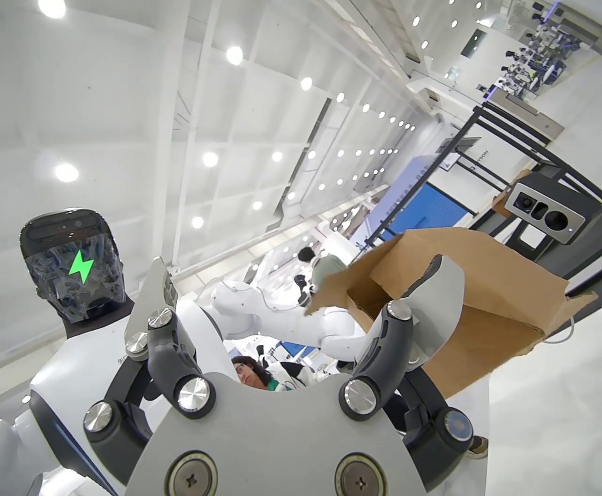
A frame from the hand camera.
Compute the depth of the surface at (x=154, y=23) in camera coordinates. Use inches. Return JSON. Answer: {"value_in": 90.5}
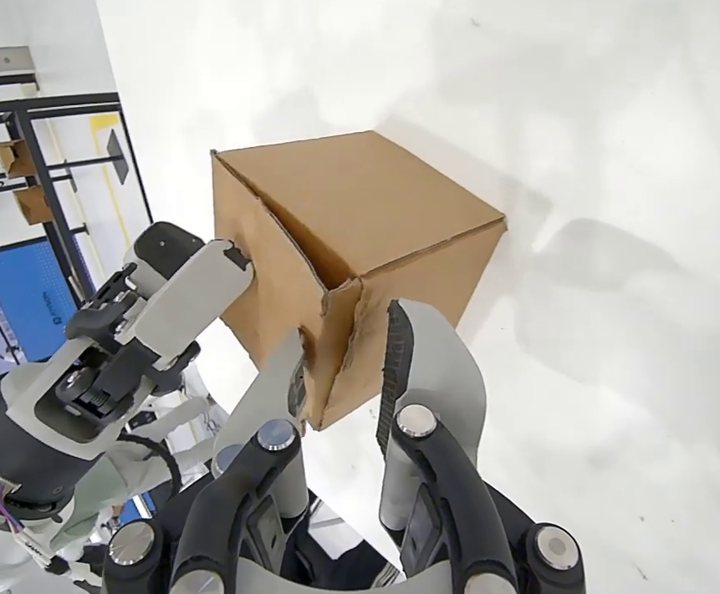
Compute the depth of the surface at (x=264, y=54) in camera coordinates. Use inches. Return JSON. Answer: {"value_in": 9.2}
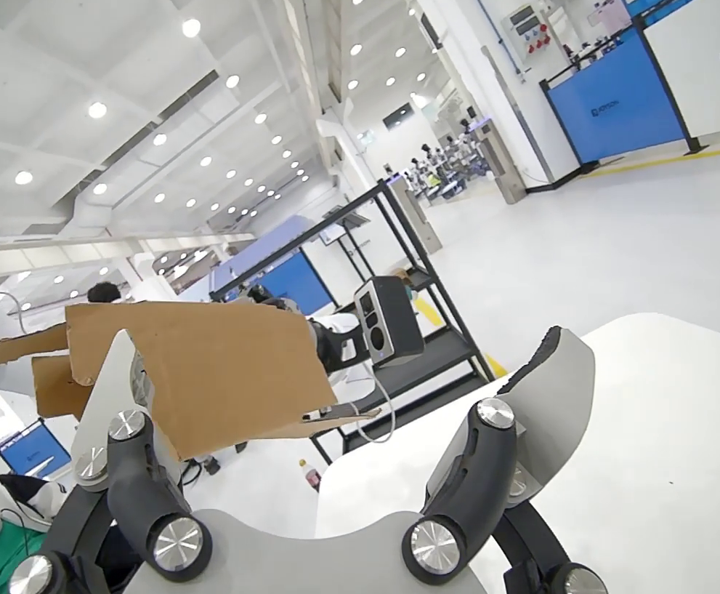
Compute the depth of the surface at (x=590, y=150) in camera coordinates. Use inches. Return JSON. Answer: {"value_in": 152.9}
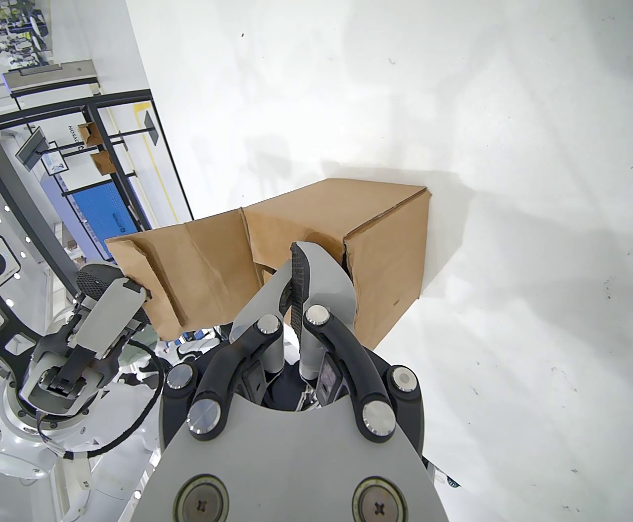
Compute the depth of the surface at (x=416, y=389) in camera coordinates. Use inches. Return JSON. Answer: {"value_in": 2.7}
